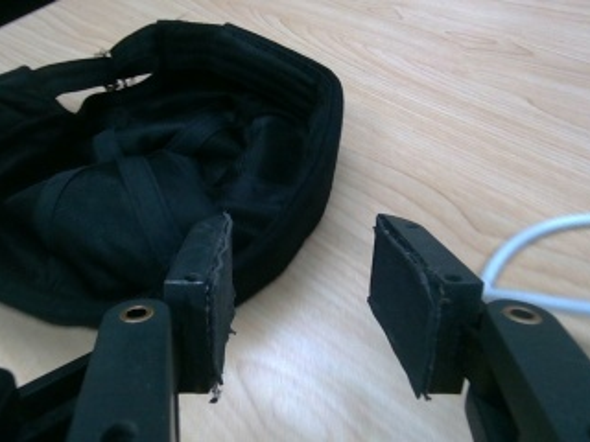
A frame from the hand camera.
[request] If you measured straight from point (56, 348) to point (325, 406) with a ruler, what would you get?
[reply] I'd say 0.118 metres.
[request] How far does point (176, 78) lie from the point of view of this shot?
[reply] 0.242 metres.
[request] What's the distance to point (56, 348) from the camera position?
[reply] The camera is 0.169 metres from point (56, 348).
